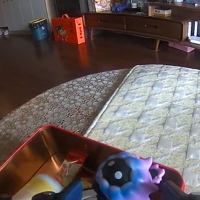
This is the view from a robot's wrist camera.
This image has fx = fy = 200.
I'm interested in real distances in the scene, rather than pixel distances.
Could you work out the distance between pixel (184, 10) and pixel (49, 139)? Roughly is fine. Reply in plain English.
=> Taking depth into account, pixel (184, 10) and pixel (49, 139) are 170 cm apart.
Which is farther away in this picture, pixel (146, 155) or pixel (184, 10)? Reply in plain English.
=> Looking at pixel (146, 155) and pixel (184, 10), the one further back is pixel (184, 10).
Camera distance of the blue-purple figurine near (125, 182)? Roughly is fine. Reply in plain English.
=> The estimated depth of the blue-purple figurine near (125, 182) from the camera is 14 cm.
Pixel (57, 80) vs pixel (16, 25), which is nearer the lens? Reply in plain English.
=> Looking at pixel (57, 80) and pixel (16, 25), what sits nearer the lens is pixel (57, 80).
Is pixel (154, 174) nearer the camera than pixel (49, 139) is?
=> Yes
